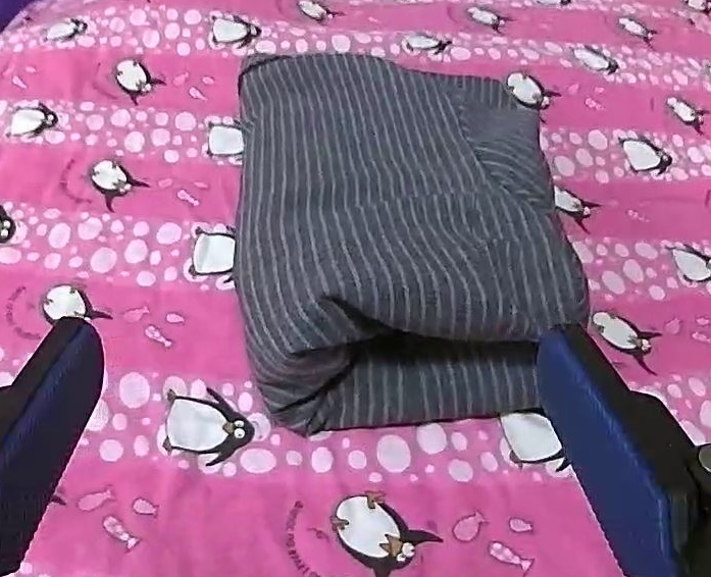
Depth reading at pixel (249, 508)?
=> 0.309 meters
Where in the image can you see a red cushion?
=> Not in frame
In this picture, how far from the camera is the folded grey pinstriped garment at (391, 233)?
=> 0.347 meters
So how far away from us is pixel (425, 145) in this picture?
=> 0.446 meters
